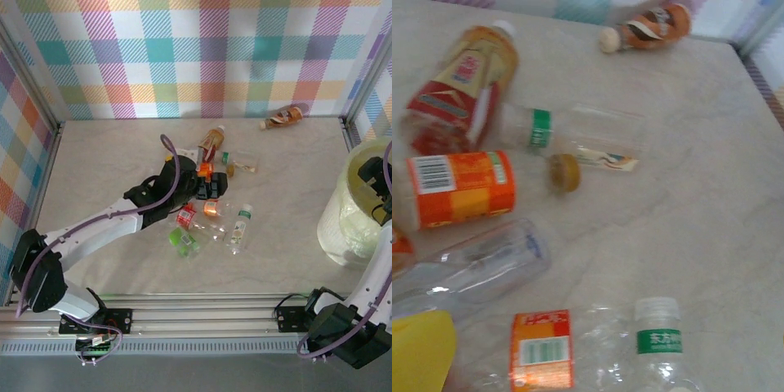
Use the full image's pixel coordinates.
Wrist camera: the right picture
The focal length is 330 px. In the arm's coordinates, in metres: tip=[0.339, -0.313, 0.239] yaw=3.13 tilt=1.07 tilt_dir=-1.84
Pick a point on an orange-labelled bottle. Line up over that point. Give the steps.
Orange-labelled bottle: at (462, 187)
Going straight down, the gripper lands at: (519, 374)
Error right in the image ≈ -0.064 m
Error up in the image ≈ 0.129 m
Image right, in the arm's axes = (cos(yaw), sin(yaw)) = (cos(3.13), sin(3.13)) = (-1.000, 0.012)
Image up, in the arm's axes = (-sin(yaw), cos(yaw)) = (-0.012, -1.000)
Move = error right * image right + error up * image up = -0.064 * (-1.000, 0.012) + 0.129 * (-0.012, -1.000) = (0.062, -0.130) m
Target = tip + move = (0.339, -0.313) + (0.062, -0.130) = (0.401, -0.443) m
Distance to move = sqrt(0.062^2 + (-0.130)^2) = 0.144 m
Lined up before the move (within 0.02 m)? 0.144 >= 0.02, so no
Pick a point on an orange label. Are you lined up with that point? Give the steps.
Orange label: at (542, 349)
Going straight down, the gripper lands at: (519, 374)
Error right in the image ≈ 0.012 m
Error up in the image ≈ 0.015 m
Image right, in the arm's axes = (cos(yaw), sin(yaw)) = (cos(3.13), sin(3.13)) = (-1.000, 0.012)
Image up, in the arm's axes = (-sin(yaw), cos(yaw)) = (-0.012, -1.000)
Move = error right * image right + error up * image up = 0.012 * (-1.000, 0.012) + 0.015 * (-0.012, -1.000) = (-0.012, -0.015) m
Target = tip + move = (0.339, -0.313) + (-0.012, -0.015) = (0.327, -0.328) m
Distance to move = sqrt((-0.012)^2 + (-0.015)^2) = 0.019 m
Lined up (within 0.02 m)? 0.019 < 0.02, so yes
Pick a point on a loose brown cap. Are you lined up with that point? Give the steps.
Loose brown cap: at (564, 171)
Going straight down, the gripper lands at: (519, 374)
Error right in the image ≈ 0.020 m
Error up in the image ≈ 0.178 m
Image right, in the arm's axes = (cos(yaw), sin(yaw)) = (cos(3.13), sin(3.13)) = (-1.000, 0.012)
Image up, in the arm's axes = (-sin(yaw), cos(yaw)) = (-0.012, -1.000)
Move = error right * image right + error up * image up = 0.020 * (-1.000, 0.012) + 0.178 * (-0.012, -1.000) = (-0.022, -0.178) m
Target = tip + move = (0.339, -0.313) + (-0.022, -0.178) = (0.317, -0.491) m
Distance to move = sqrt((-0.022)^2 + (-0.178)^2) = 0.179 m
Lined up (within 0.02 m)? 0.179 >= 0.02, so no
